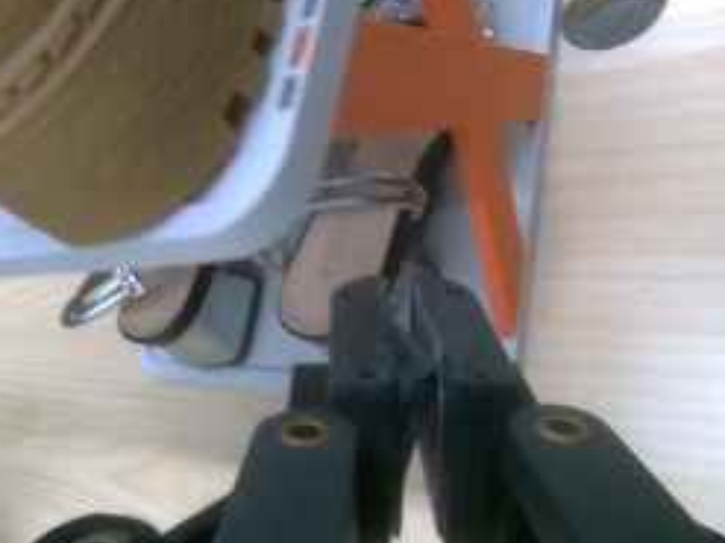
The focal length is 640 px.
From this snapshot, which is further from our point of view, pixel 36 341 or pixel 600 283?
pixel 36 341

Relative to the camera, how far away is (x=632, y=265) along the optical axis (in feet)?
0.89

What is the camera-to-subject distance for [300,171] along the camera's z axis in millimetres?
145

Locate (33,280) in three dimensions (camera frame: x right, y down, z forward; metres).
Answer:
(-0.276, 0.008, 0.523)

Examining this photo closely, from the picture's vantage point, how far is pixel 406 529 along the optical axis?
0.28 meters

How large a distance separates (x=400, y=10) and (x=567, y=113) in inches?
3.69

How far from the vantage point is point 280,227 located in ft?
0.48

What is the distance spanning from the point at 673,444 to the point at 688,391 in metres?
0.02

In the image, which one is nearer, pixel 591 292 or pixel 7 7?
pixel 7 7

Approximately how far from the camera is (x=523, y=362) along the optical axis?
28.1 cm

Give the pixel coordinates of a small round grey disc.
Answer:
(611, 7)

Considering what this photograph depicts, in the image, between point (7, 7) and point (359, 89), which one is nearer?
point (7, 7)

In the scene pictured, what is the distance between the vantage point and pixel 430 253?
311mm

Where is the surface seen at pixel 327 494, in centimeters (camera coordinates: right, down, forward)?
(-0.3, 2.2, 6.2)

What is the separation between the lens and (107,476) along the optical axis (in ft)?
1.31

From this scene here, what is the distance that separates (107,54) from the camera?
0.13m

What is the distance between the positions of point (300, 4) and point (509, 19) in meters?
0.22

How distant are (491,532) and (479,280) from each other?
0.22 m
